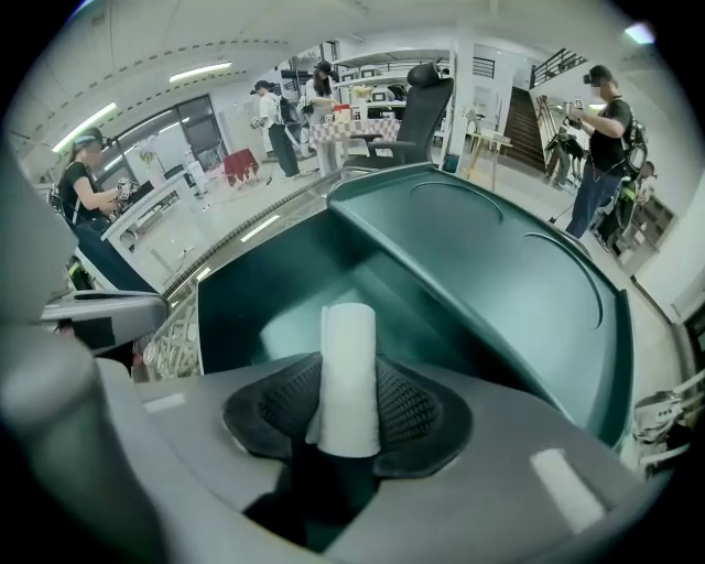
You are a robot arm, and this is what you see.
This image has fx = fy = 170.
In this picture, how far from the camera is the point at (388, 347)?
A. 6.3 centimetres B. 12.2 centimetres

B

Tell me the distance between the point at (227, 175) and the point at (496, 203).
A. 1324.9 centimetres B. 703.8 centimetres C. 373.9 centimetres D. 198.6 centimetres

C

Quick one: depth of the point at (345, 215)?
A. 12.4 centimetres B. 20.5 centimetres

A

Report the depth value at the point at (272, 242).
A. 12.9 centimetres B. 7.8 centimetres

A

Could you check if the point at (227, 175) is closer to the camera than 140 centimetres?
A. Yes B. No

B

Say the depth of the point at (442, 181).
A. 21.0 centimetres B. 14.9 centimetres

B

